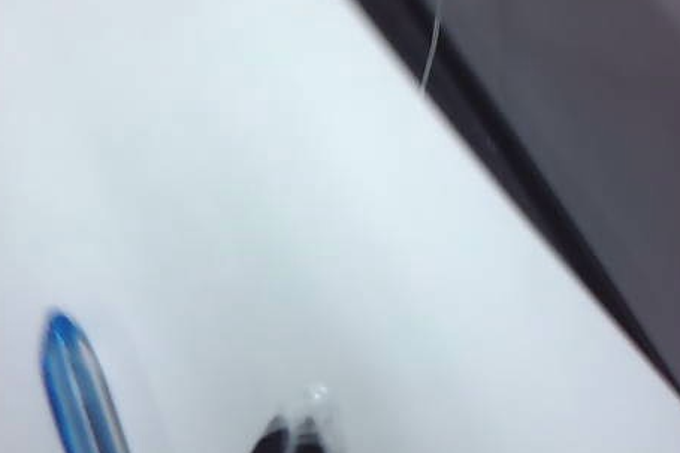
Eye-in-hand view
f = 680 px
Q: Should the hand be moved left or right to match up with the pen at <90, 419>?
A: left
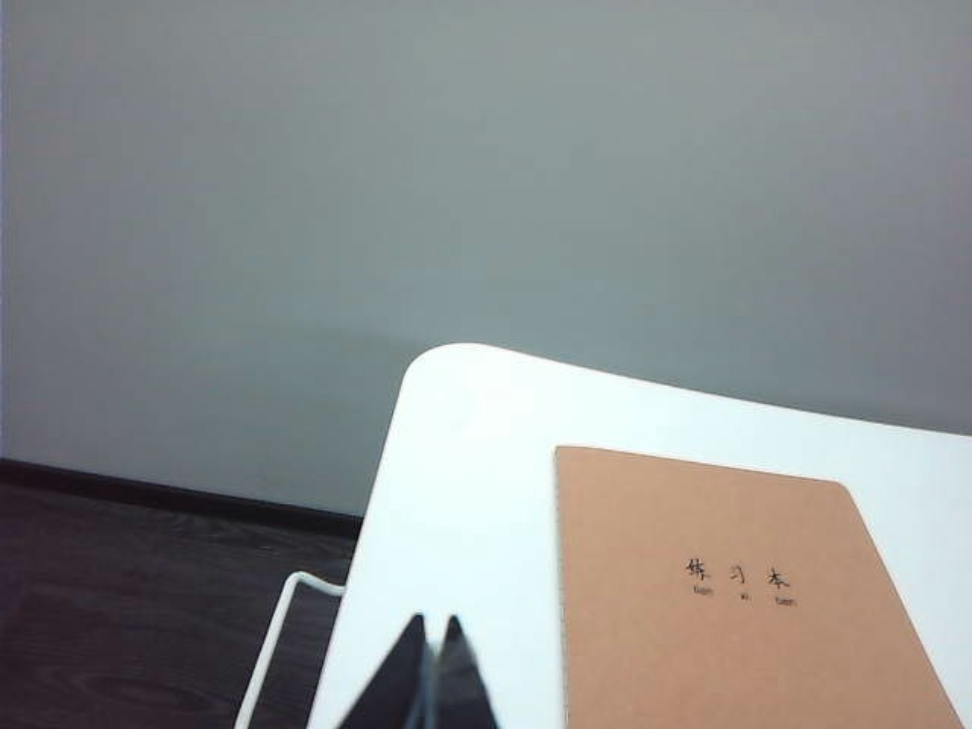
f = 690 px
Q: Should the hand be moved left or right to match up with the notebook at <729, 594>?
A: right
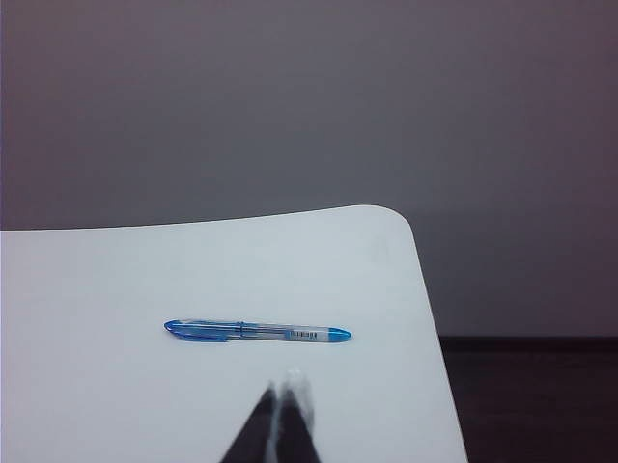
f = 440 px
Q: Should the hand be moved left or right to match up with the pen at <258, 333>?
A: left
